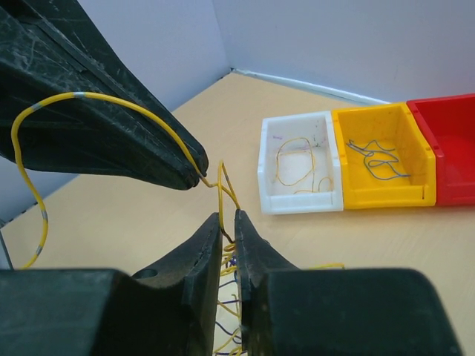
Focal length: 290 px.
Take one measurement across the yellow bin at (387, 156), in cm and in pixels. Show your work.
True span ≈ 11.8 cm
Edge pixels: (341, 162), (432, 152)
Span in the image = √((432 - 341)² + (162 - 152)²) = 92 px
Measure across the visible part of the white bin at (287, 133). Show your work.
True span ≈ 11.7 cm
Edge pixels: (258, 166), (339, 160)
Span in the image = √((339 - 258)² + (166 - 160)²) = 81 px
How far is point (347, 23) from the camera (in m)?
0.575
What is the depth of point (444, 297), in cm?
33.7
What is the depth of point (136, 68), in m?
0.728
